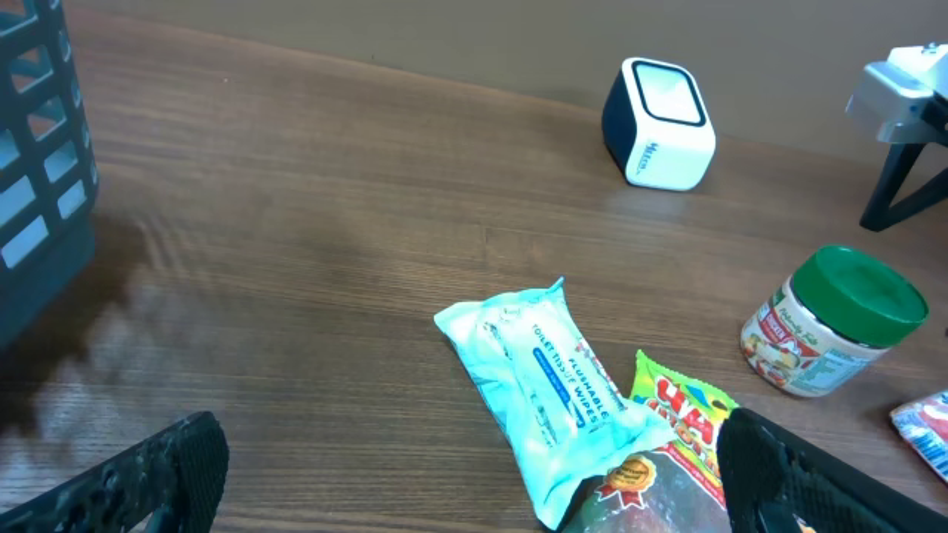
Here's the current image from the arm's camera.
**Is the target, the grey plastic basket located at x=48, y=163, left or right of where the fingers are?
A) left
B) right**
A)

**How far are you from the teal packet? Measure from the fingertips.
A) 29.6 cm
B) 3.0 cm
C) 13.8 cm
D) 6.5 cm**
C)

**How big a vertical shift, in the gripper's own frame, aims the gripper at the grey plastic basket?**
2.0 cm up

